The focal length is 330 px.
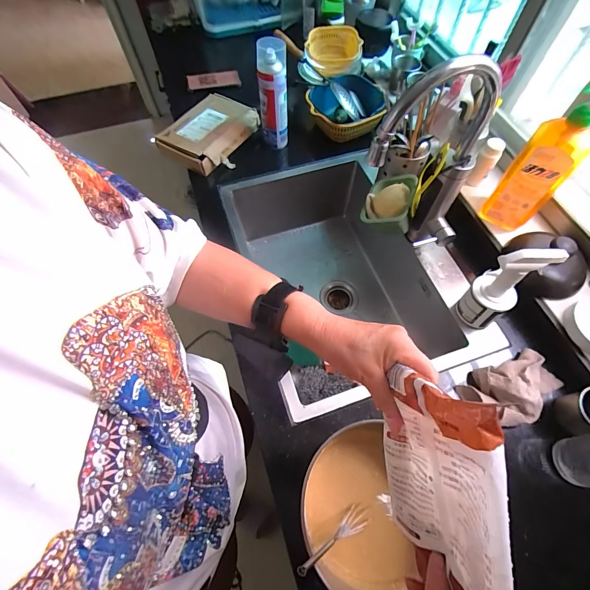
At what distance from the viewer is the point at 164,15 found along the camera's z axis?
1.131m

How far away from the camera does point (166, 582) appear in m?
0.306

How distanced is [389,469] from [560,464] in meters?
0.424

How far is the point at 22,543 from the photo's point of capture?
156 millimetres

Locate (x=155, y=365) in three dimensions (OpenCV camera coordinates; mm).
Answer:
(-105, 53, 245)

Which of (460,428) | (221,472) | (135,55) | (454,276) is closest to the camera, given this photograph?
(460,428)

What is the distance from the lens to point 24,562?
15.4 centimetres

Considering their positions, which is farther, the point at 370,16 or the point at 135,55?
the point at 135,55

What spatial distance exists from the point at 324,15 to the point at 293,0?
0.348 feet

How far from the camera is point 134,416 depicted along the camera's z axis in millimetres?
217

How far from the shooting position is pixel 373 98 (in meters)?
0.849

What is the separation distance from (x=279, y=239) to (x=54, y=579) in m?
0.895

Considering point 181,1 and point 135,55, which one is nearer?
point 181,1

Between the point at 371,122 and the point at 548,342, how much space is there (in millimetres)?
639

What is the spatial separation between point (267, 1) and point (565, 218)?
1.124 m

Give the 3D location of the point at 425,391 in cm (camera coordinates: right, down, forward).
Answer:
(10.2, 7.6, 25.5)

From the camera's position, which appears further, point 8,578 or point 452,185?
point 452,185

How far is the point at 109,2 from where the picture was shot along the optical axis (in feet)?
5.105

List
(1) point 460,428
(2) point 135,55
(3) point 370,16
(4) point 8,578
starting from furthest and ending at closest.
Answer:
1. (2) point 135,55
2. (3) point 370,16
3. (1) point 460,428
4. (4) point 8,578

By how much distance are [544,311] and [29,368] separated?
754mm

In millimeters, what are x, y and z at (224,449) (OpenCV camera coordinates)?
(-86, 188, 396)

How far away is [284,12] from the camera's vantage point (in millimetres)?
1069

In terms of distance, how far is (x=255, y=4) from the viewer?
1110 millimetres
